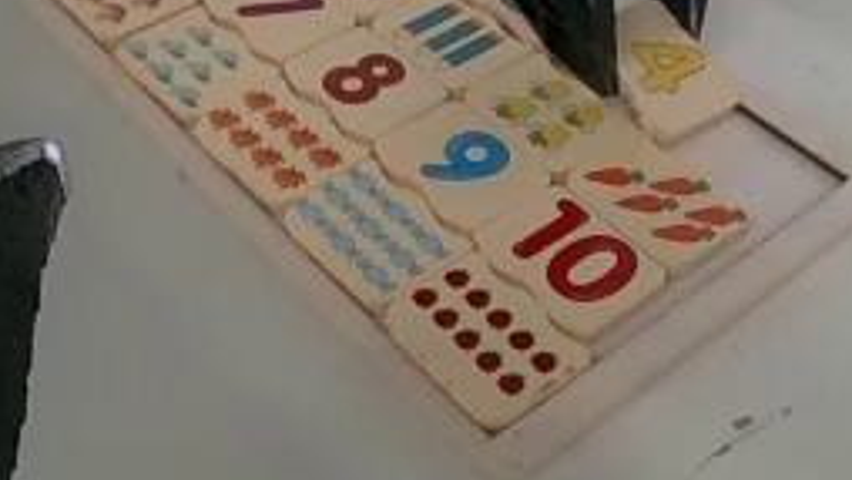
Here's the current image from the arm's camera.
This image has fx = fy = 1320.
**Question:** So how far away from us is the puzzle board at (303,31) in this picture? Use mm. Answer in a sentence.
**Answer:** The distance between the lens and the puzzle board at (303,31) is 338 mm.

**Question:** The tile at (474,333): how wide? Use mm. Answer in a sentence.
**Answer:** The tile at (474,333) measures 34 mm across.

